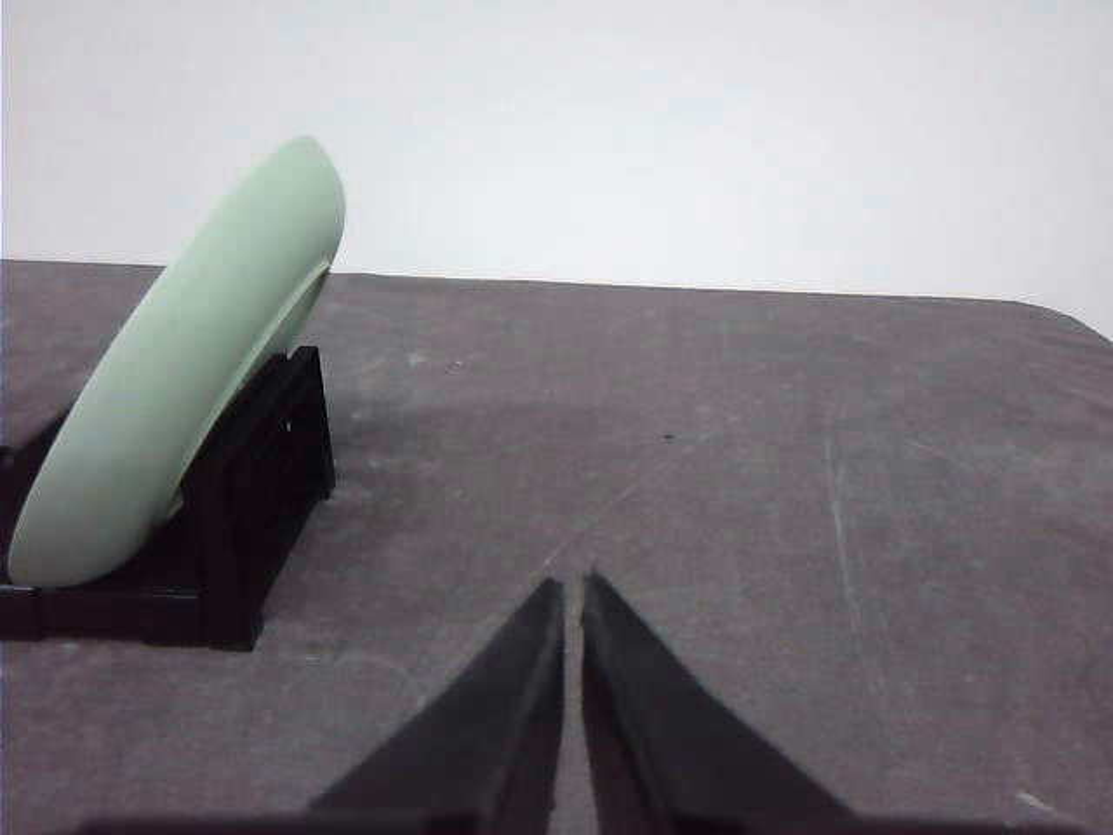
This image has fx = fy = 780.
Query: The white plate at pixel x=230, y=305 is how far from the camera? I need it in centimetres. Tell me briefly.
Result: The camera sees the white plate at pixel x=230, y=305 at a depth of 23.8 cm.
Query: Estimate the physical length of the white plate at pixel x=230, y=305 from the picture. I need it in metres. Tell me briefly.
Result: Along its longest axis, the white plate at pixel x=230, y=305 measures 0.176 m.
